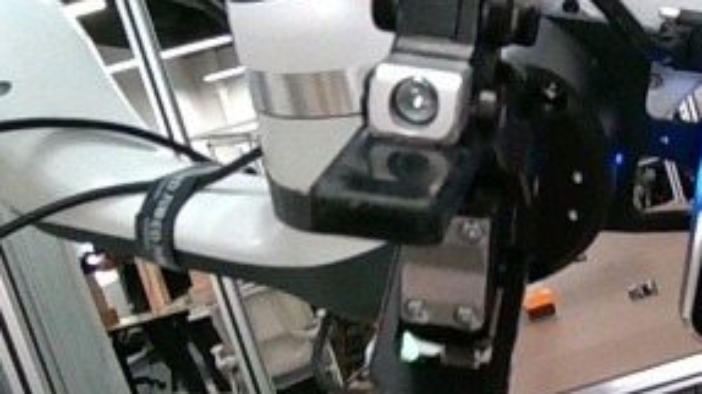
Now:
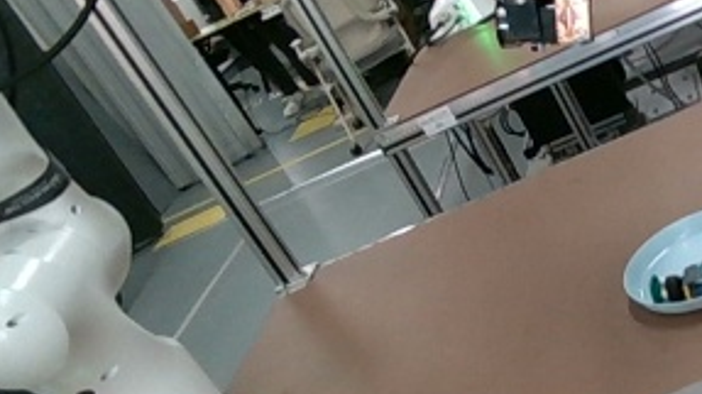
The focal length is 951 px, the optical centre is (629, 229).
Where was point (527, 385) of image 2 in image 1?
out of view
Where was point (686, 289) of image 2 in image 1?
out of view
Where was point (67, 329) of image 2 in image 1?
out of view
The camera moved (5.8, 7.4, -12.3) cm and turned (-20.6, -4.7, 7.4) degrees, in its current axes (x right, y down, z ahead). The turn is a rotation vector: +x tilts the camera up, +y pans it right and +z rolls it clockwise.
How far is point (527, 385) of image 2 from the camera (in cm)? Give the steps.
Same point in image 1: out of view, so can't triangulate
Depth ≈ 102.9 cm
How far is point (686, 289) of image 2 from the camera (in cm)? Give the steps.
Same point in image 1: out of view, so can't triangulate
Depth ≈ 102.6 cm
